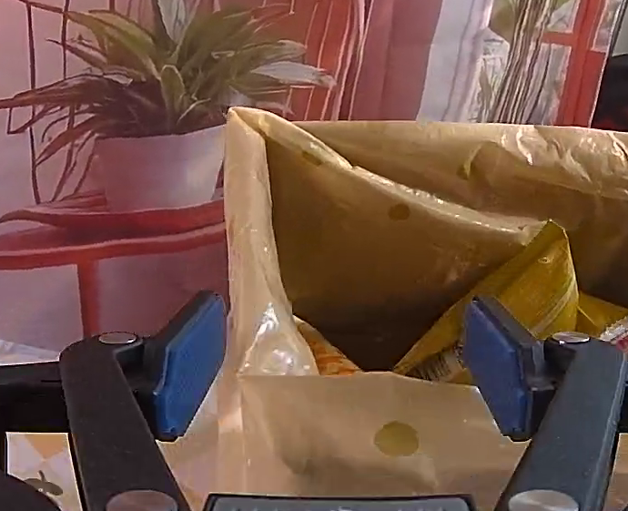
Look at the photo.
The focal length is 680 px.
The yellowish plastic bag at x=446, y=187 appears at a camera distance of 344 millimetres.
Comparing the point at x=16, y=393 with the yellow packet at x=523, y=287, the nearer to the camera is the point at x=16, y=393.
The actual distance between the yellow packet at x=523, y=287 and the point at x=16, y=393 is close to 275 millimetres.
The camera is separated from the point at x=413, y=114 by 800 millimetres.
